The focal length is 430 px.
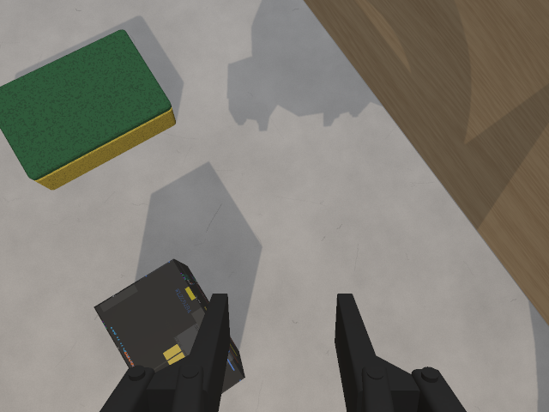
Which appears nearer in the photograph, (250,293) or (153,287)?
(153,287)

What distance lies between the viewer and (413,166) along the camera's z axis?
0.37 metres

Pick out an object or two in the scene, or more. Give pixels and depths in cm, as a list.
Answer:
- sponge [82,110]: 30.6 cm
- box [161,320]: 23.2 cm

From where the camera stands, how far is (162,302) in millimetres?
233

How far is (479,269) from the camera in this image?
35.9 cm

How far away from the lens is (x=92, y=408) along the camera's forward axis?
0.31 m

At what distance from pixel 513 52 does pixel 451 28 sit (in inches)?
8.26

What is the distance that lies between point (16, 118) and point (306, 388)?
0.945ft

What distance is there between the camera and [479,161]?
49.23 inches

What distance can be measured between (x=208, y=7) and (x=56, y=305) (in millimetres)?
275

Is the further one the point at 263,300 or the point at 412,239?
the point at 412,239

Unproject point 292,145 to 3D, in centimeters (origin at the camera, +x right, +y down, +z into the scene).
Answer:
(1.6, -5.1, 36.0)

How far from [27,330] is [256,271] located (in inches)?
6.80

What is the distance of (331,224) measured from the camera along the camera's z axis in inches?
13.84

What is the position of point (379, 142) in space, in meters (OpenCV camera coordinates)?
(0.091, -0.055, 0.370)

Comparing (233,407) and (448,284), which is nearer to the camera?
(233,407)

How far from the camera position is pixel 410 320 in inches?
13.56

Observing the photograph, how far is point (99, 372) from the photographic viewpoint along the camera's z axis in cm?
31.1
